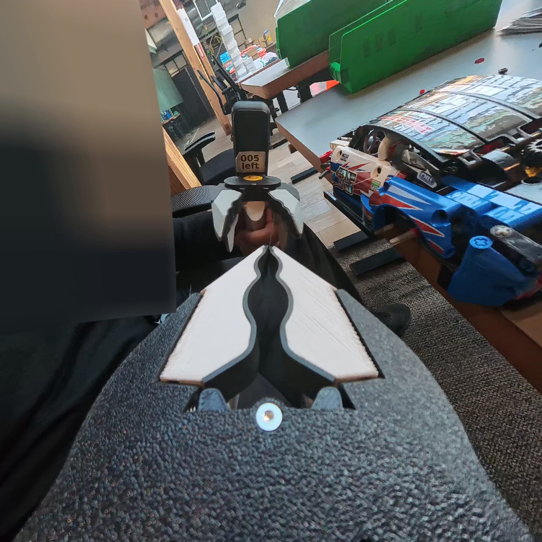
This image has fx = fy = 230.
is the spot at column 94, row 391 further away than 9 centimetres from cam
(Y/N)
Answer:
Y
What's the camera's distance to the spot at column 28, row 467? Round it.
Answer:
17 centimetres
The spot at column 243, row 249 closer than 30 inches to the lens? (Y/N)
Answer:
Y
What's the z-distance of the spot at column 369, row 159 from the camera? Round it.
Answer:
18 centimetres
